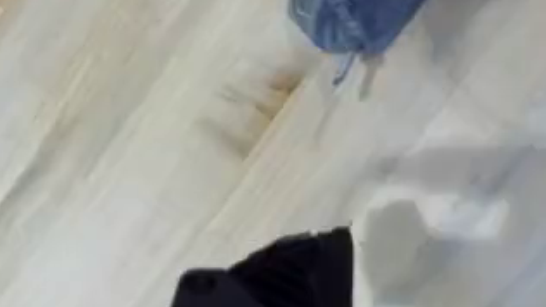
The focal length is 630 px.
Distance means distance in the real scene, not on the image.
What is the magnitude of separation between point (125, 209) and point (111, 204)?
0.039 ft

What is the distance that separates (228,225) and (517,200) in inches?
8.03

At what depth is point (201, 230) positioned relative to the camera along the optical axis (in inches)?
18.38

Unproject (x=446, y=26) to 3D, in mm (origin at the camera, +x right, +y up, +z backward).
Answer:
(119, 87, -425)

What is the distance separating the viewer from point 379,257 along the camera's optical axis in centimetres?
42.6

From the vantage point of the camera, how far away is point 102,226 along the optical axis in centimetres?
49.1

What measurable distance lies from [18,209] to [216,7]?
0.717 feet

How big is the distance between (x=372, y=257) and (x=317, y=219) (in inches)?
1.87

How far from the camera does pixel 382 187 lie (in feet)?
1.410

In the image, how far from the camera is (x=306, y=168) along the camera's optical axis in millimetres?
447

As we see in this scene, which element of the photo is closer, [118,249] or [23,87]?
[118,249]

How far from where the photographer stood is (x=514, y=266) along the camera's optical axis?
0.399 metres

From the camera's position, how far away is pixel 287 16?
1.506 ft

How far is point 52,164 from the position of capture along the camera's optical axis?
50.7cm

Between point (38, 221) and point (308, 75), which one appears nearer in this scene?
point (308, 75)

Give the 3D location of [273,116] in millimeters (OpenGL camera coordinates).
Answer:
(2, 26, -457)

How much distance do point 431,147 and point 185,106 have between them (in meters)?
0.182

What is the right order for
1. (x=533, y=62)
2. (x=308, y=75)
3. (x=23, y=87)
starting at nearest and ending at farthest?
1. (x=533, y=62)
2. (x=308, y=75)
3. (x=23, y=87)

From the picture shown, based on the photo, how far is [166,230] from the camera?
47.5cm

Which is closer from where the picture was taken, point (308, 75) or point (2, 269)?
point (308, 75)

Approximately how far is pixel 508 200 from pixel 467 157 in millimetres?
40

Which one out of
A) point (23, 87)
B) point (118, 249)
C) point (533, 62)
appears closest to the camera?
point (533, 62)

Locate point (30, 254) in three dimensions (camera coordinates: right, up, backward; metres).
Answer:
(-0.184, -0.079, -0.507)
